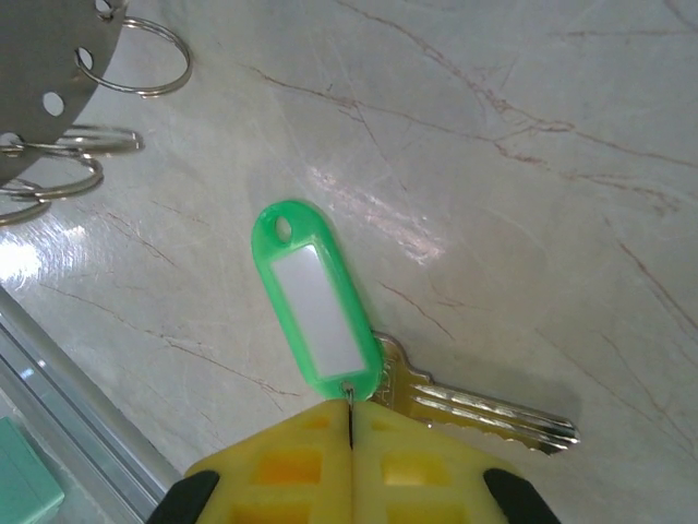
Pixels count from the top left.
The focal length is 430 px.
If y counts upward from the bottom of the image, does min(y of the glossy green plastic tag at 316,306, y of the toothed silver key at 480,417) equal the y of the glossy green plastic tag at 316,306?
no
Were the photo printed and hung upside down on a wall, which of the glossy green plastic tag at 316,306 or the toothed silver key at 480,417 would be seen nearer the ceiling?
the toothed silver key
If this image had been mistakenly mirrored left-to-right, on which side of the toothed silver key at 480,417 would the glossy green plastic tag at 316,306 appear, right or left?
right
Left or right: which direction should I push the toothed silver key at 480,417 to close its gap with the photo's centre line?
left
